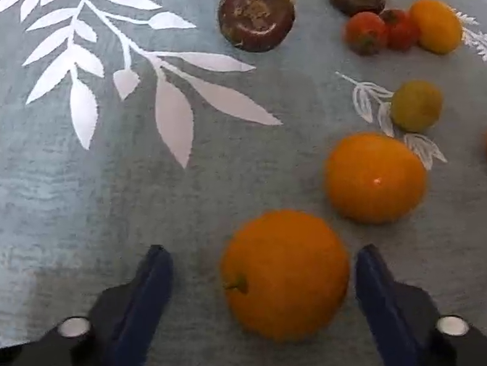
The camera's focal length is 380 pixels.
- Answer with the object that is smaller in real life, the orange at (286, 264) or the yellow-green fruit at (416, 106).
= yellow-green fruit
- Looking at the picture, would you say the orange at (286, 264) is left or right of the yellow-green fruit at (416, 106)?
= left
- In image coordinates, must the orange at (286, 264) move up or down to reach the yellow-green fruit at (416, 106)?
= up
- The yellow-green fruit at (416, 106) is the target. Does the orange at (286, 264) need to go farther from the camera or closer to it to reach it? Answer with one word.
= farther
